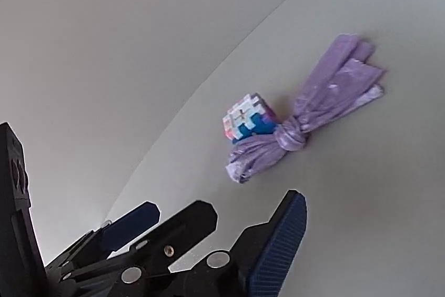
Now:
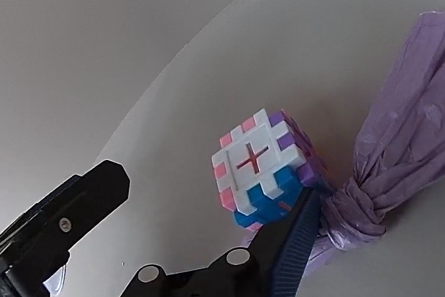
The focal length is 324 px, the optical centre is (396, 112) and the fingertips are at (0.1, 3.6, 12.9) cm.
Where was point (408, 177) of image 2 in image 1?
[319, 117]
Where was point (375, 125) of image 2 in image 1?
[305, 91]
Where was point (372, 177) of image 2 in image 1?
[302, 115]
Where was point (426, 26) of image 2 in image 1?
[340, 42]
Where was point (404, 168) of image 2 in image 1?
[317, 113]
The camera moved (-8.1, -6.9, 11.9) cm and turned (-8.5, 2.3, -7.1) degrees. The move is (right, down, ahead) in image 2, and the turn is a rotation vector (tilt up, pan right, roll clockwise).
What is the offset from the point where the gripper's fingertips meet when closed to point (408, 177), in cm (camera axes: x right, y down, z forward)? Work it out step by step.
In image 1: (319, 117)
Lens distortion: small
Without the rotation = (319, 117) rotated by (8.5, -2.3, 7.1) degrees = (307, 58)
Parallax in y = 58 − 177 = -119 px
Pixels from centre = 58 − 112 = -54 px
Depth = (focal length × move down − pixels from centre × move ahead) / parallax = (324 × (-6.9) − (-54) × 11.9) / (-119) = (-2235.6 − (-642.6)) / (-119) = -1593 / (-119) = 13.4 cm
Right of the camera = (x − centre x) × depth / focal length = (408 − 396) × 13.4 / 324 = 0.5 cm
Down from the camera = (y − centre y) × depth / focal length = (177 − 112) × 13.4 / 324 = 2.7 cm
Offset = (right, down, depth) − fingertips = (0.5, 2.7, 13.4) − (0.1, 3.6, 12.9) = (0.4, -0.9, 0.5) cm
Would the fingertips close on that exact spot? maybe
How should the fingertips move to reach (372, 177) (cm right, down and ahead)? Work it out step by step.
In image 1: (302, 115)
Lens distortion: small
Without the rotation = (302, 115) rotated by (8.5, -2.3, 7.1) degrees = (290, 54)
Parallax in y = 54 − 177 = -123 px
Pixels from centre = 54 − 112 = -58 px
Depth = (focal length × move down − pixels from centre × move ahead) / parallax = (324 × (-6.9) − (-58) × 11.9) / (-123) = (-2235.6 − (-690.2)) / (-123) = -1545.4 / (-123) = 12.6 cm
Right of the camera = (x − centre x) × depth / focal length = (372 − 396) × 12.6 / 324 = -0.9 cm
Down from the camera = (y − centre y) × depth / focal length = (177 − 112) × 12.6 / 324 = 2.5 cm
Offset = (right, down, depth) − fingertips = (-0.9, 2.5, 12.6) − (0.1, 3.6, 12.9) = (-1.0, -1.1, -0.3) cm
Would the fingertips close on that exact spot? maybe
